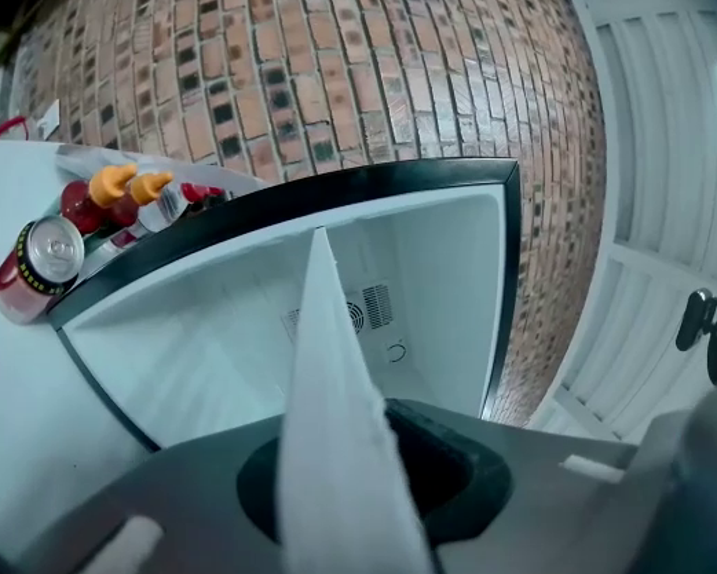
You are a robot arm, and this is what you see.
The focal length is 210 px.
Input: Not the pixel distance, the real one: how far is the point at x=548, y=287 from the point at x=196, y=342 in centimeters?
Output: 118.9
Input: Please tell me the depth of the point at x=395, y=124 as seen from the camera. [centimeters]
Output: 39.7
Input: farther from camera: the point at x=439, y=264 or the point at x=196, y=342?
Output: point at x=196, y=342
